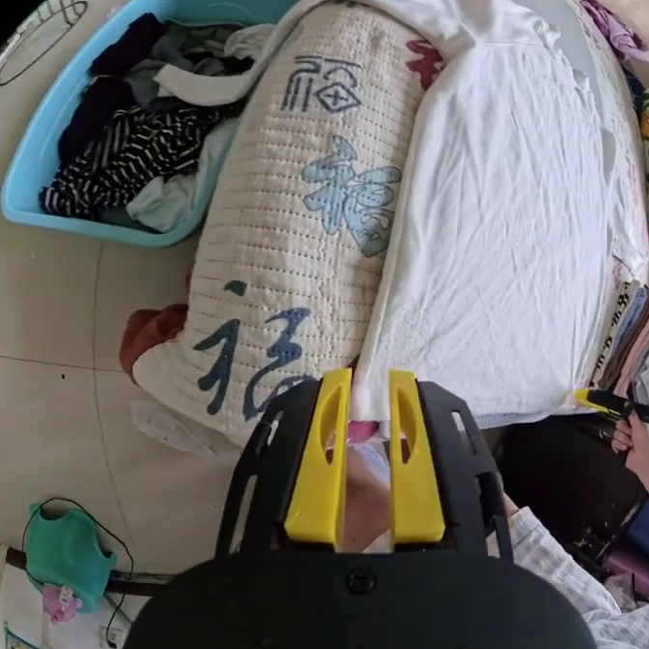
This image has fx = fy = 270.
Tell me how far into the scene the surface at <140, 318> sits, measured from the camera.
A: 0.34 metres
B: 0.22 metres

A

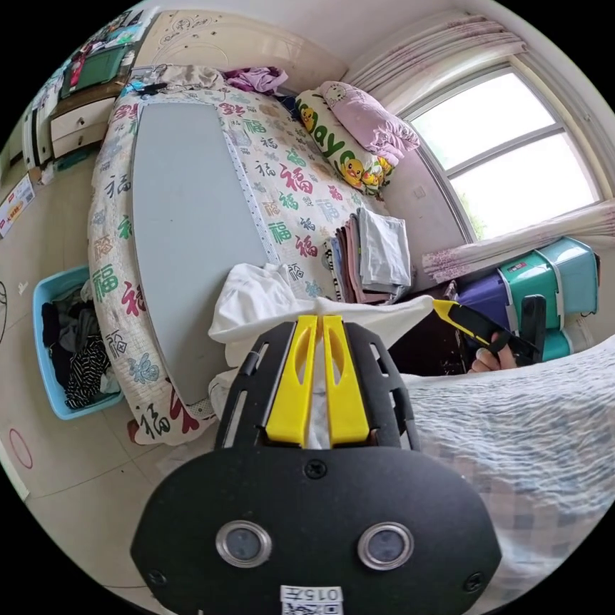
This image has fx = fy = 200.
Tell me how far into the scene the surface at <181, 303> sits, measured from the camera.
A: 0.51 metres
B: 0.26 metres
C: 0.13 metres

A

